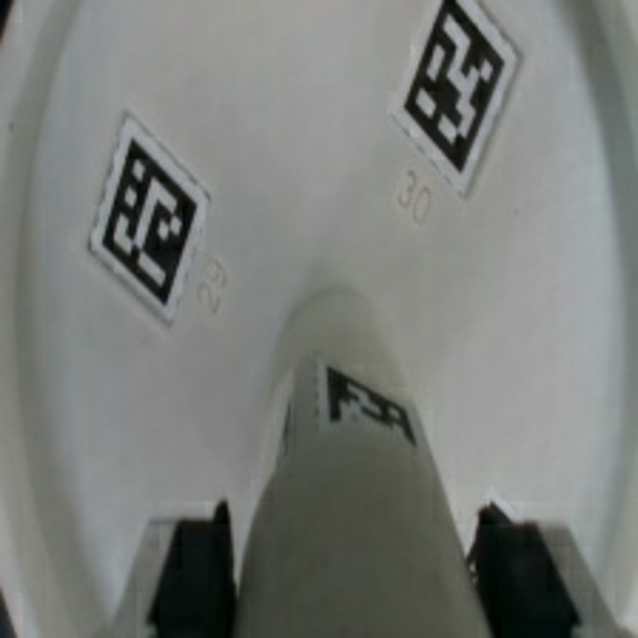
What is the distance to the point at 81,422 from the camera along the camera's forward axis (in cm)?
13.8

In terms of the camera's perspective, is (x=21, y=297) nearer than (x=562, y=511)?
Yes

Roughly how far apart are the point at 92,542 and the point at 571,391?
15.4 cm

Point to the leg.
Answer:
(357, 585)

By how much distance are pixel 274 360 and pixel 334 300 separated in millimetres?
21

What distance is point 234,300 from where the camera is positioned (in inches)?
5.29

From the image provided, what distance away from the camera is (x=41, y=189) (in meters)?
0.125

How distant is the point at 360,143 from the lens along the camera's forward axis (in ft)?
0.422

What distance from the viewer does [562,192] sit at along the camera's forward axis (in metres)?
0.133

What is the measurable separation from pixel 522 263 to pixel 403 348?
3.8cm

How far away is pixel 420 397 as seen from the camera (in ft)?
0.464

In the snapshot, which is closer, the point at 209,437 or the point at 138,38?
the point at 138,38

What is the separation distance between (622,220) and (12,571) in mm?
187

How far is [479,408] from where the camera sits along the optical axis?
0.143 m

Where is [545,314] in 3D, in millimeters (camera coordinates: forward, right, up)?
(138, 68, 0)

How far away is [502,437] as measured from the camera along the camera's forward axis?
14.4 centimetres

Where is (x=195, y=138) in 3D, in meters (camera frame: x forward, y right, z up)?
(0.126, -0.036, 0.028)
